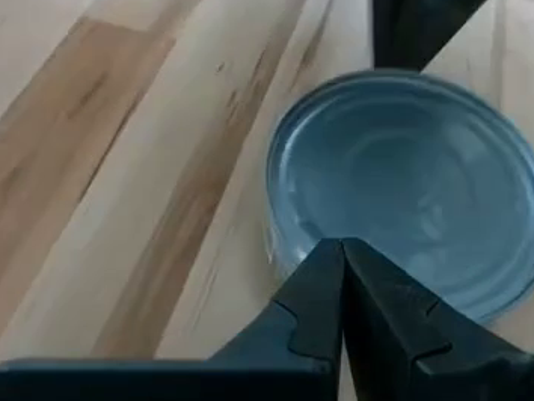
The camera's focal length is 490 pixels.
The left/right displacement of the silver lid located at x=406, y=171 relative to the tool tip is 0.8 inches to the right.
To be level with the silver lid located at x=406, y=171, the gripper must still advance 1.7 inches.
